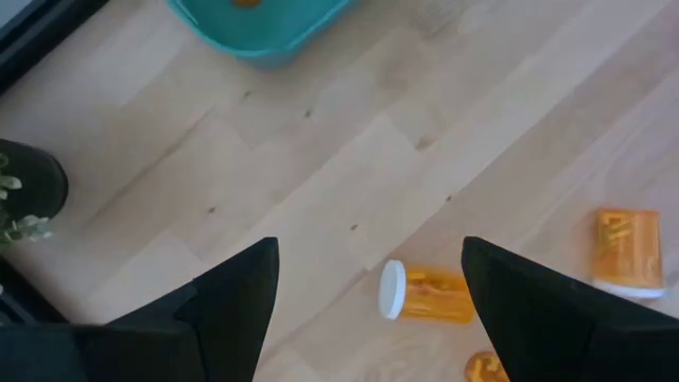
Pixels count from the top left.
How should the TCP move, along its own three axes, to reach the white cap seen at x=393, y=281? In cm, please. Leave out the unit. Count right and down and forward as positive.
(2.8, 9.6, 12.6)
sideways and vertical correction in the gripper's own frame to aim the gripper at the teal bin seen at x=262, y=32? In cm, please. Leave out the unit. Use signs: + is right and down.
(-7.4, -8.4)
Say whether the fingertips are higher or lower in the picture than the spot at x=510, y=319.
higher
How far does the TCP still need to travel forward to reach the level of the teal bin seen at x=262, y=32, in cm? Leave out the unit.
20.3
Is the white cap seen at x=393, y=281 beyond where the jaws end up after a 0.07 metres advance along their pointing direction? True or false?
true
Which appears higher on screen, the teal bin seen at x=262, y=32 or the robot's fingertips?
the teal bin seen at x=262, y=32
